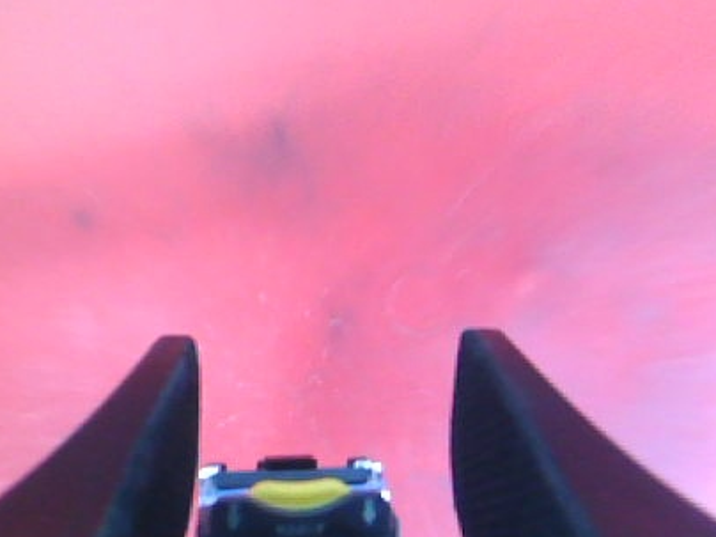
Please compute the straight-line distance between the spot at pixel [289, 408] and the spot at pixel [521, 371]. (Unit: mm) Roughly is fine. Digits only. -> 119
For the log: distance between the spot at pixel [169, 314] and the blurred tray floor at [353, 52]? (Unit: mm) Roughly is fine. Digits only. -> 83
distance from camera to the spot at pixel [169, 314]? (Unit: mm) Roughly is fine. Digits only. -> 215
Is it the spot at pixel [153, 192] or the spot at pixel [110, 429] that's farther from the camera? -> spot at pixel [153, 192]
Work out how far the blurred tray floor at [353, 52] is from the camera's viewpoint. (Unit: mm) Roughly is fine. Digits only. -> 228
